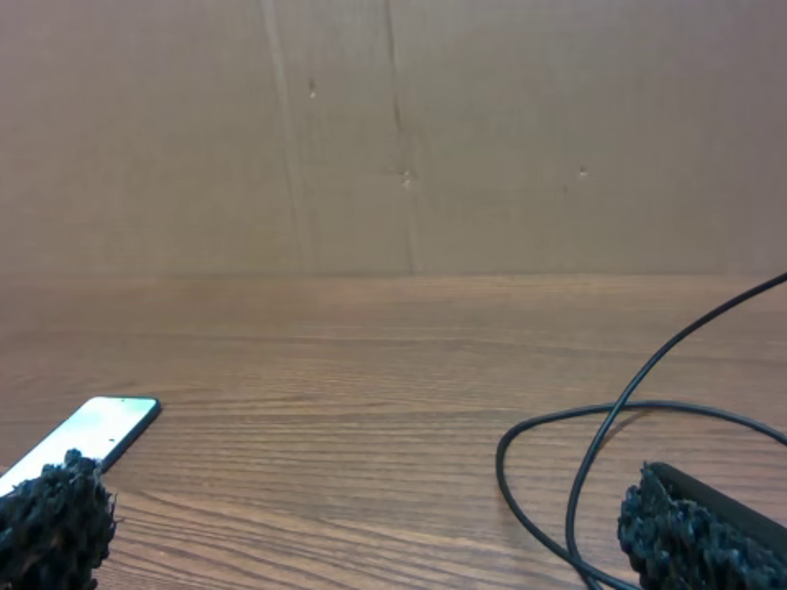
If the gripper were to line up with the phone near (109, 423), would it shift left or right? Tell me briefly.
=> left
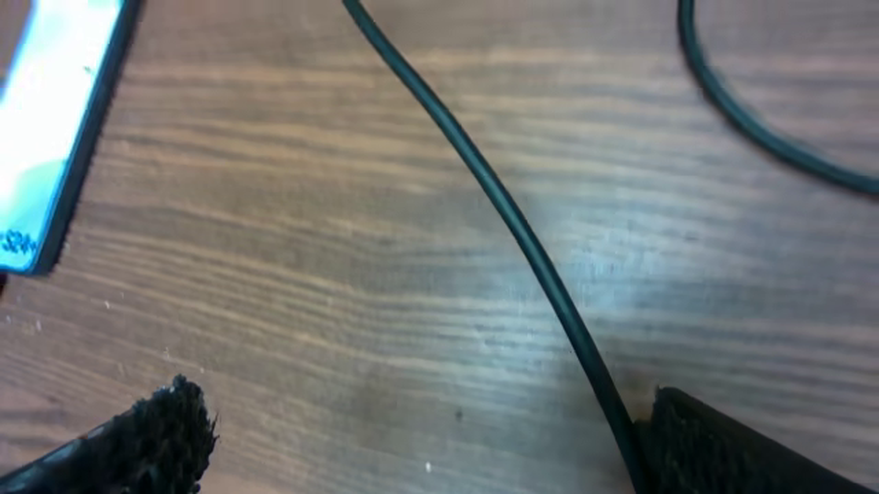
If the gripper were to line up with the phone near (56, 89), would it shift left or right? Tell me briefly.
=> left
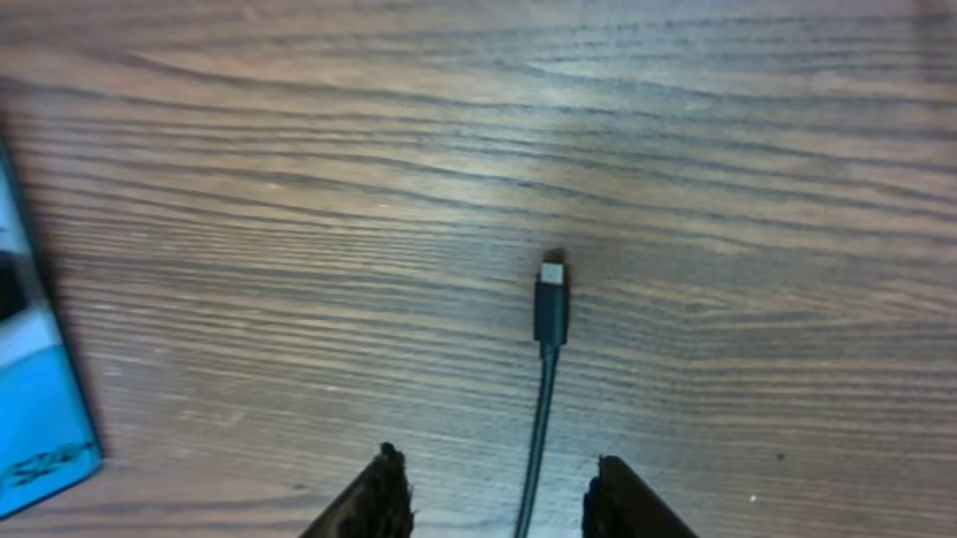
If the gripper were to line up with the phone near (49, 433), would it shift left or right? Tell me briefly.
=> left
